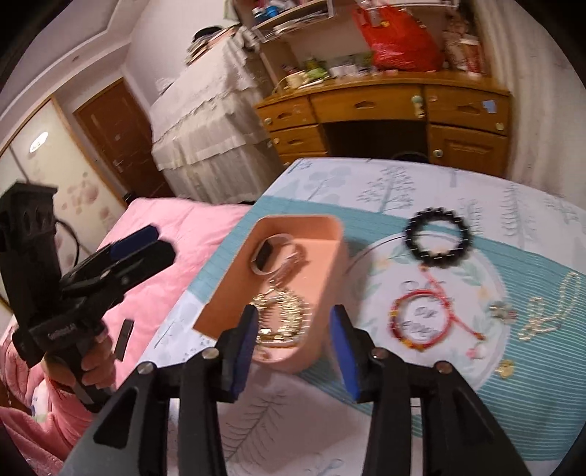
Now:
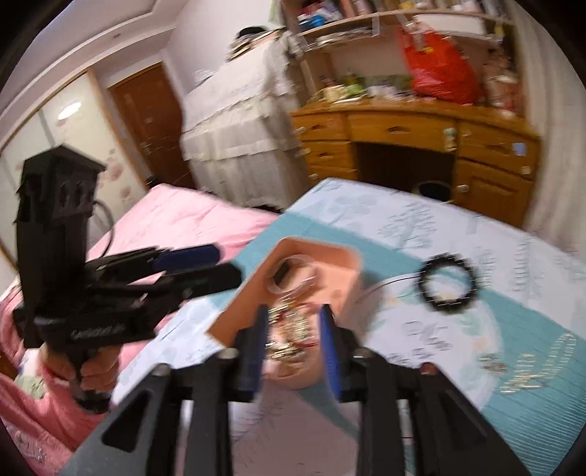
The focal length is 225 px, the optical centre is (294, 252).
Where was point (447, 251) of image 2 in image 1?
[430, 207]
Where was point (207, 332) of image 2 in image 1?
[194, 329]
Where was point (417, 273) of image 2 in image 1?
[404, 232]
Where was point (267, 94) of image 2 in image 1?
[229, 91]
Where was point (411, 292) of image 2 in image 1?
[401, 251]
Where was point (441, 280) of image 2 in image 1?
[430, 235]
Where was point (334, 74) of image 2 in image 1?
[294, 62]
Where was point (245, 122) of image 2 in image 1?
[211, 123]
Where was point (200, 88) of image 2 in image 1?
[163, 96]
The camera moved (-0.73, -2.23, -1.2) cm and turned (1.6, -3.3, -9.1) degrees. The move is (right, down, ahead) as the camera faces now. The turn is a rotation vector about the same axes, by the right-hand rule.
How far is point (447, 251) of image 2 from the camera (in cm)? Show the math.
Match in image 1: (430, 207)
Lens distortion: too large to triangulate
Depth by eye ≈ 26.9 cm
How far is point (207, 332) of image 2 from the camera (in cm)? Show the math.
Match in image 1: (194, 329)
Lens distortion: too large to triangulate
Depth by eye ≈ 24.2 cm
